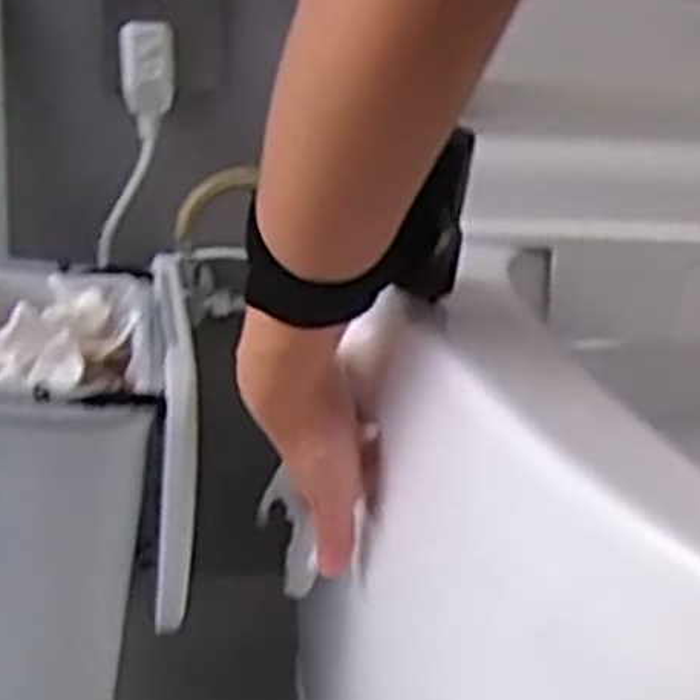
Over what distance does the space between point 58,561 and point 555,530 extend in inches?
9.98

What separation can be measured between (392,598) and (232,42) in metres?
0.443

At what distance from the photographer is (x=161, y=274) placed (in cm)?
69.8

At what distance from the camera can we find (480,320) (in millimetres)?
566

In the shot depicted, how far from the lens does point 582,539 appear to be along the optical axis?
1.778 ft

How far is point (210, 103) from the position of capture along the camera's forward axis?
80.3cm

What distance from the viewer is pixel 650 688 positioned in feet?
1.749

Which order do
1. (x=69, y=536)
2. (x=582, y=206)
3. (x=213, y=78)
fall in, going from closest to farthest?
(x=69, y=536) < (x=582, y=206) < (x=213, y=78)

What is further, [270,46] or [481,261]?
[270,46]

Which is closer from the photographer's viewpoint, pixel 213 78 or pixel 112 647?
pixel 112 647

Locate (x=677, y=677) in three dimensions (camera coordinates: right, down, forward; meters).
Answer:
(0.163, 0.163, 0.528)

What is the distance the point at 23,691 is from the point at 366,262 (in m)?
0.324

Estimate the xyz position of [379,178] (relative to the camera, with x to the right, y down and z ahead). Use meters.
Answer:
(0.009, -0.055, 0.355)

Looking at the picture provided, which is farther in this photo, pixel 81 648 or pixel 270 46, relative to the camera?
pixel 270 46

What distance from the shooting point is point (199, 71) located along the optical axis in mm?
781

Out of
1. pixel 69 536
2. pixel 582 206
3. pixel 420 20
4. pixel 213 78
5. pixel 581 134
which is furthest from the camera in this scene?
pixel 213 78

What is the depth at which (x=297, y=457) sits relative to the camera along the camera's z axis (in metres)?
0.476

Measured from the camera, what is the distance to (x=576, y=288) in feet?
1.895

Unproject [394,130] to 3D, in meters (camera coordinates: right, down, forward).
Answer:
(0.013, -0.066, 0.338)

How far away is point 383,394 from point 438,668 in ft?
0.497

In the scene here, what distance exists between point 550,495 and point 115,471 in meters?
0.217

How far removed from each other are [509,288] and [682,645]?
0.199m

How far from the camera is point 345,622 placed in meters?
0.573
